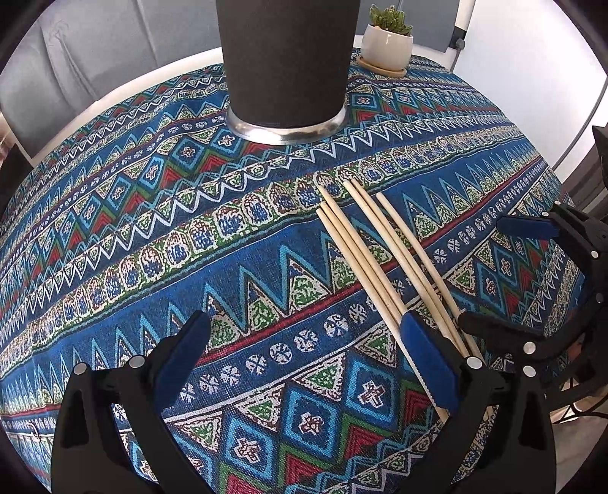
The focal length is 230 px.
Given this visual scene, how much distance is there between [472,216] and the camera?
0.509 ft

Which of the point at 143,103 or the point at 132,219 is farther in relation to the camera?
the point at 143,103

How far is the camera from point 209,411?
93 mm

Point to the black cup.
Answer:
(287, 65)

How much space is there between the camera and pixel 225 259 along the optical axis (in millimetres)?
131

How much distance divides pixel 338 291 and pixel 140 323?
0.12m

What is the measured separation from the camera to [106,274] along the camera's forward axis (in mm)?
121

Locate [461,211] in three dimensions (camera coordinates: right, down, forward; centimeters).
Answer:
(12.8, -2.9, 15.6)

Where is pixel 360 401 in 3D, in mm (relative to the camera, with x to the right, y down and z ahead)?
(30, 79, 99)

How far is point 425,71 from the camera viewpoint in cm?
31.1

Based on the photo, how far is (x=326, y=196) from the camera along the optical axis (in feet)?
0.50

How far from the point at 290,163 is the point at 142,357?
0.496ft

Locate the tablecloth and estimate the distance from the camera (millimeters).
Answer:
[190,243], 134 millimeters

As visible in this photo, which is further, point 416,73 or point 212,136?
point 416,73

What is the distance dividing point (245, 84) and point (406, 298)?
0.18 meters

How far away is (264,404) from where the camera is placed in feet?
0.32

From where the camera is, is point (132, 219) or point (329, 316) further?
point (132, 219)

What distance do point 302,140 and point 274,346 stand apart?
15.2 cm

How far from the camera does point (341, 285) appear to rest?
0.13m
